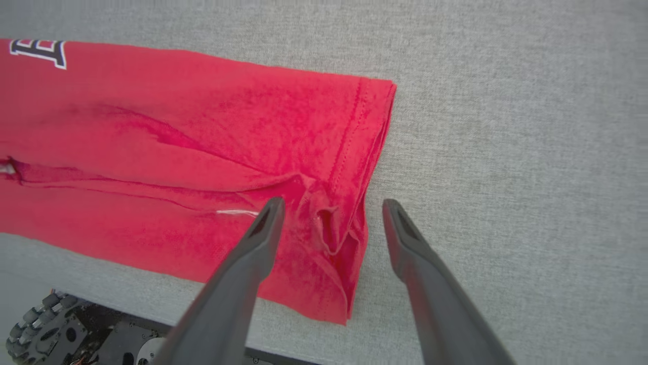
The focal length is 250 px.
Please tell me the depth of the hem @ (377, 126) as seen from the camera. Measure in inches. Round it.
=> That's 5 inches.
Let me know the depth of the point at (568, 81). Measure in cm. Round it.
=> Roughly 13 centimetres.
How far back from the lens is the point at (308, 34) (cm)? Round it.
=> Somewhere near 15 centimetres.
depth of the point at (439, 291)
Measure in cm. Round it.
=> Somewhere near 7 centimetres.
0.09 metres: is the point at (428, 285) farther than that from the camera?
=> no
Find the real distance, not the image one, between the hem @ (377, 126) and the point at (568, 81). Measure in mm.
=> Best guess: 109 millimetres.
